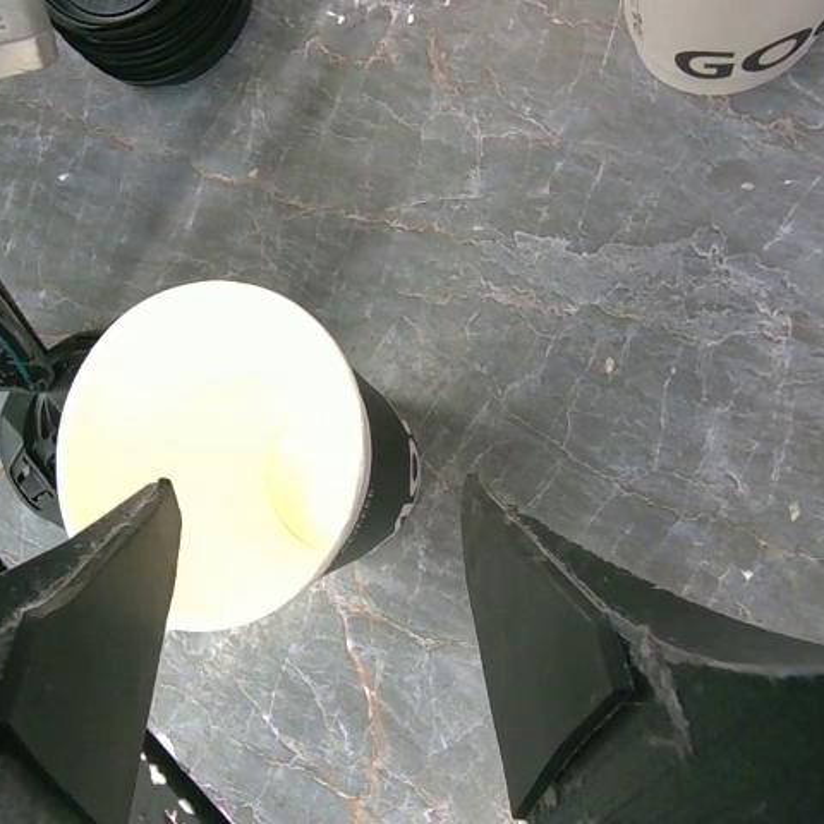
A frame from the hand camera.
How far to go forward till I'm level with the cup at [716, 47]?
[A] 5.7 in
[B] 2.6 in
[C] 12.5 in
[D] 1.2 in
[A] 5.7 in

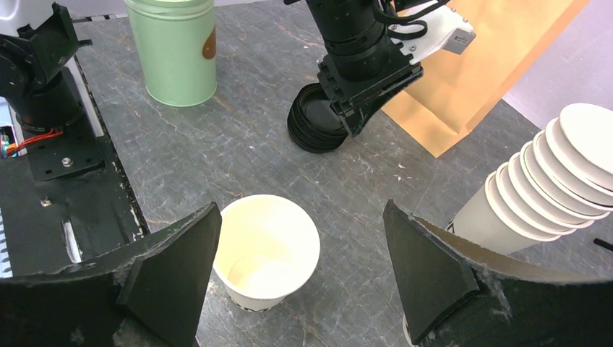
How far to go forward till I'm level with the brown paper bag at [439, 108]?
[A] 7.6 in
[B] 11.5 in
[B] 11.5 in

